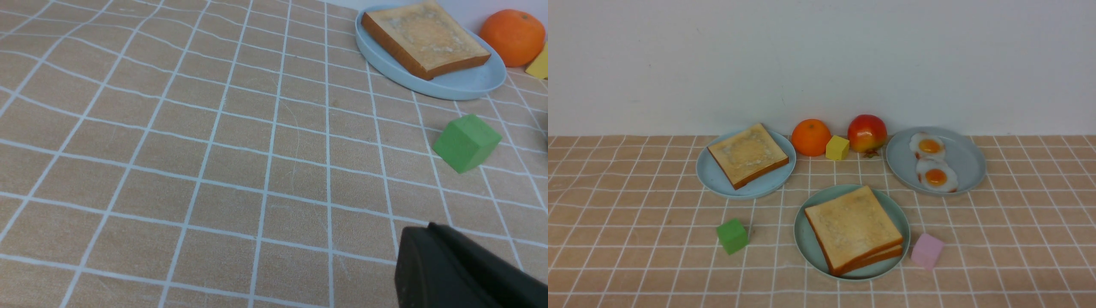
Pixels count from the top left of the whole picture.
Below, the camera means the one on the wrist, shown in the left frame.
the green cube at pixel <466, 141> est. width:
46 mm
